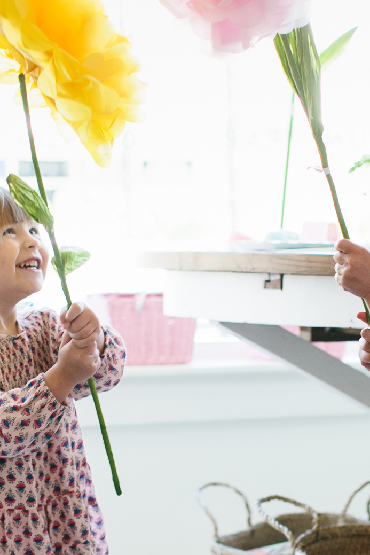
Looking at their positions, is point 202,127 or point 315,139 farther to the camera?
point 202,127

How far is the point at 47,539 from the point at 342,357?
149cm

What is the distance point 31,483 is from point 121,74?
2.18 ft

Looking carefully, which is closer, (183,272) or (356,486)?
(183,272)

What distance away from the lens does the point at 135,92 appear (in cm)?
130

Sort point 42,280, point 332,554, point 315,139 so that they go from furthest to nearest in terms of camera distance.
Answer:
1. point 332,554
2. point 42,280
3. point 315,139

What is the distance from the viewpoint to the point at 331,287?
170cm

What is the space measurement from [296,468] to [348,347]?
37cm

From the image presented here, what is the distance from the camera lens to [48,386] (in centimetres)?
155

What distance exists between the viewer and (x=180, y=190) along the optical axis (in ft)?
9.99

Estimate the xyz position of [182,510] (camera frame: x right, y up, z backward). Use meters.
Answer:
(-0.01, -0.56, -2.86)

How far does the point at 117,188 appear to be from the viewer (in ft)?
9.85

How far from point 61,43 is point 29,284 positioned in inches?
21.0

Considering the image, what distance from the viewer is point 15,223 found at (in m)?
1.72

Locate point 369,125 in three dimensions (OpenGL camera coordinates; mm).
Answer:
(473, 389, -3100)

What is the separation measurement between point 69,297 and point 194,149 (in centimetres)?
184

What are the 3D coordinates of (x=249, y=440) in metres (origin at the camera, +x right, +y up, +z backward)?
(0.16, -0.39, -2.89)

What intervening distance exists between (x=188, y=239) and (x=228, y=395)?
1.40 feet

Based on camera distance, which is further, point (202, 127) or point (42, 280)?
point (202, 127)

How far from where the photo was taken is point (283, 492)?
2.91 metres

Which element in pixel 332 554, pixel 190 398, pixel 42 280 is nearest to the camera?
pixel 42 280

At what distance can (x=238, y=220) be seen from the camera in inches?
120

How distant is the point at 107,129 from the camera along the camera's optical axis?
1.27 meters
